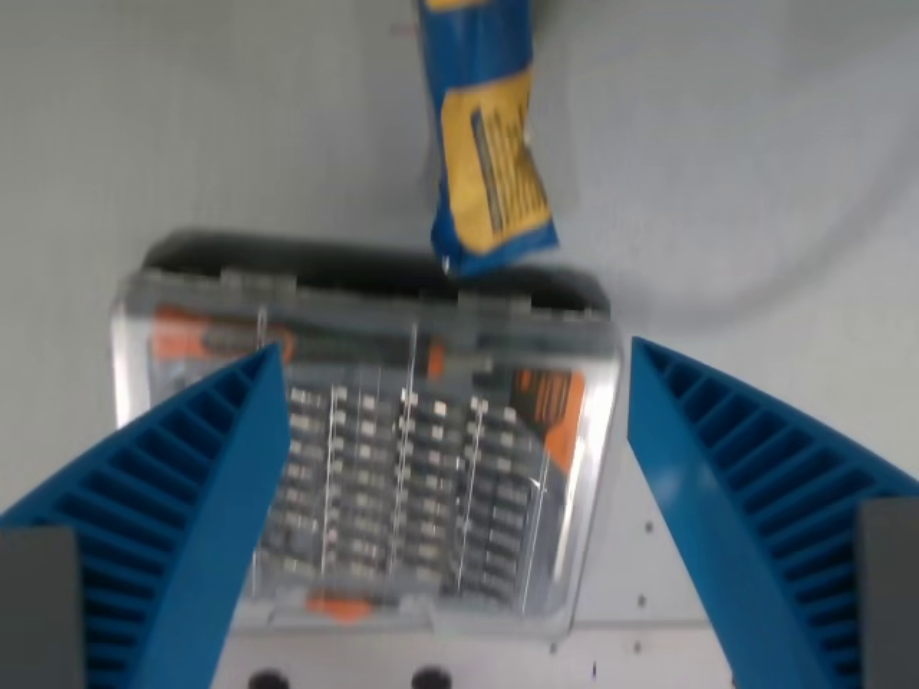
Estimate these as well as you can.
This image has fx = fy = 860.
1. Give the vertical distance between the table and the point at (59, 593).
21.7 cm
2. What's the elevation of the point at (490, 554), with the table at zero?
2.2 cm
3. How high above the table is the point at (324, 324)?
1.6 cm
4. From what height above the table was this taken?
29.0 cm
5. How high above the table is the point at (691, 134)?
0.0 cm
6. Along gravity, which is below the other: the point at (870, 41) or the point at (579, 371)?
the point at (870, 41)
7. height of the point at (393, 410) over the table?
1.9 cm
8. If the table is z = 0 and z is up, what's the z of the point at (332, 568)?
2.0 cm
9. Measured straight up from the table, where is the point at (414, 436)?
1.9 cm
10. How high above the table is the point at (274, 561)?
2.0 cm
